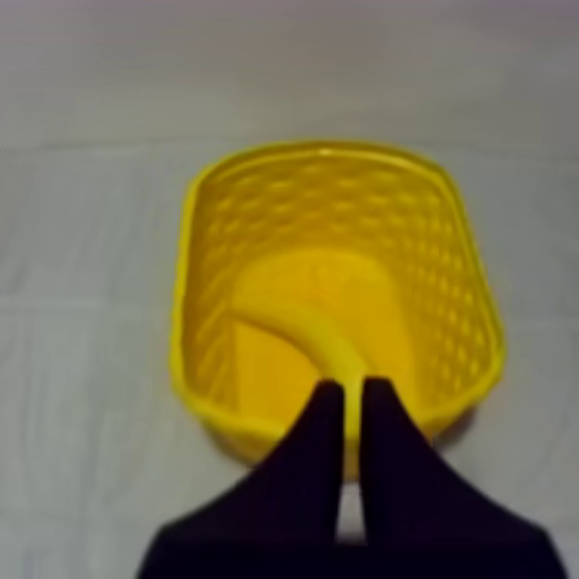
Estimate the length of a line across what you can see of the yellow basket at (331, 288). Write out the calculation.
True size: about 18.0 cm
Edges: (173, 309), (495, 309)
Apparent size = 495 - 173 = 322 px
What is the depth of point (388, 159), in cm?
41.6
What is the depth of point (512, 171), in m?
0.570
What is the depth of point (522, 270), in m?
0.494
